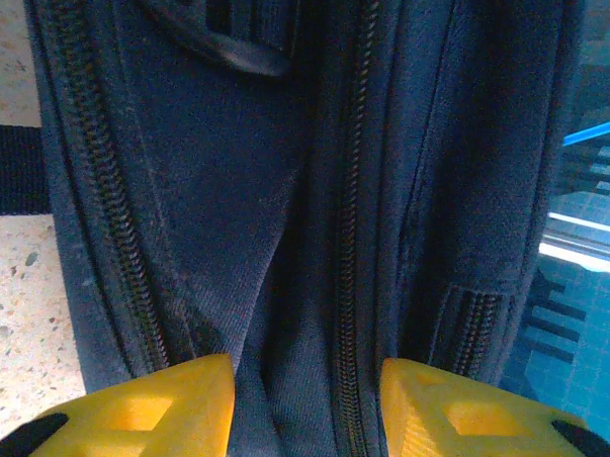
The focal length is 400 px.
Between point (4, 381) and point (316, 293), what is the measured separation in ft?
0.446

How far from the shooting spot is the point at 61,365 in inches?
6.56

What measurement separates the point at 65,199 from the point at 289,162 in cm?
4.9

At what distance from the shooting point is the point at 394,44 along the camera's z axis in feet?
0.245

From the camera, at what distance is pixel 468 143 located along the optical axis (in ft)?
0.288

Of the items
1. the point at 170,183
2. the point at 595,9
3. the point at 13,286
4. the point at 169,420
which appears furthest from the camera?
the point at 595,9

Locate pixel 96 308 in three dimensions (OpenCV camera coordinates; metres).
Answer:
(-0.047, 0.018, 0.089)

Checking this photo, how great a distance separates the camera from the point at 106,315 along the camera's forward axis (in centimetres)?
8.9

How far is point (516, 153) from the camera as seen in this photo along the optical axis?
0.269 feet

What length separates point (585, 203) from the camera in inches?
26.93

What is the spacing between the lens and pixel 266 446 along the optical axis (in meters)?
0.107

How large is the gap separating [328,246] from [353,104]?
32mm

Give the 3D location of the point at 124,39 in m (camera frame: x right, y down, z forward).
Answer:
(-0.033, -0.035, 0.072)

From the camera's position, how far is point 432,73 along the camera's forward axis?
3.25 inches

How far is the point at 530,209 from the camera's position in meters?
0.084

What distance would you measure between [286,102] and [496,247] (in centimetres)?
5.8

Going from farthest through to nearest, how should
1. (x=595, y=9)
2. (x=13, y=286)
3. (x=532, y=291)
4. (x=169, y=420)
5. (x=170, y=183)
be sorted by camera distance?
1. (x=532, y=291)
2. (x=595, y=9)
3. (x=13, y=286)
4. (x=170, y=183)
5. (x=169, y=420)

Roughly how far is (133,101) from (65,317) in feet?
0.413

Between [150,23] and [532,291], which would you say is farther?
[532,291]

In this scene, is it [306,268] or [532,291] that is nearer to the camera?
[306,268]

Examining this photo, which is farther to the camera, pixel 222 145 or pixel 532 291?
pixel 532 291

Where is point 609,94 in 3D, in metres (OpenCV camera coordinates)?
(0.370, -0.163, 0.478)

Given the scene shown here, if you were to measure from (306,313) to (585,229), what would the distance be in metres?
0.843
